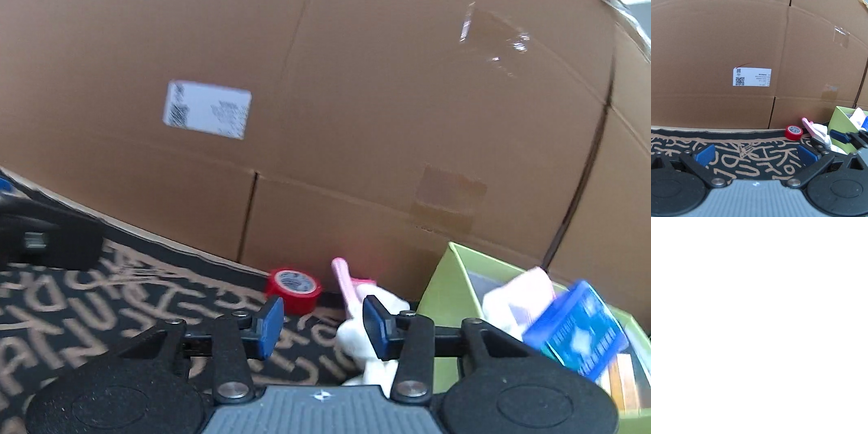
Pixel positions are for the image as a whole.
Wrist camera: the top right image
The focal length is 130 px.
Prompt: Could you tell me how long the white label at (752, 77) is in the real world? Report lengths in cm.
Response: 8.3 cm

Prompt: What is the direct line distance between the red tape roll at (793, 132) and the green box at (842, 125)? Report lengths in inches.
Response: 5.2 in

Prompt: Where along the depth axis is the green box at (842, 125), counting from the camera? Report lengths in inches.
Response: 10.6 in

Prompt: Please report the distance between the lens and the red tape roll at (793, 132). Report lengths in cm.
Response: 32.5 cm

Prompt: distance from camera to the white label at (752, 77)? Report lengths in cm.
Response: 27.3 cm

